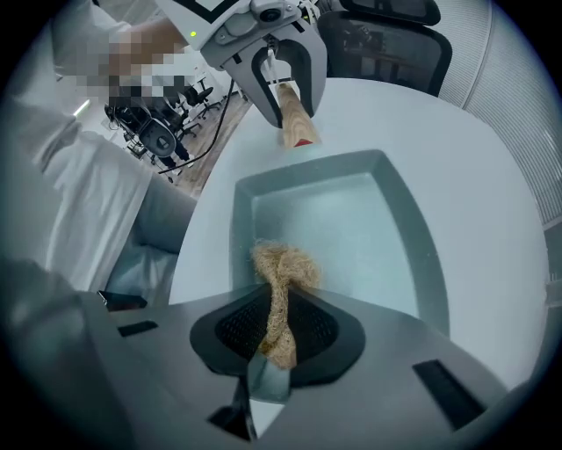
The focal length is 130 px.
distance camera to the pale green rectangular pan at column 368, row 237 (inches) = 4.2
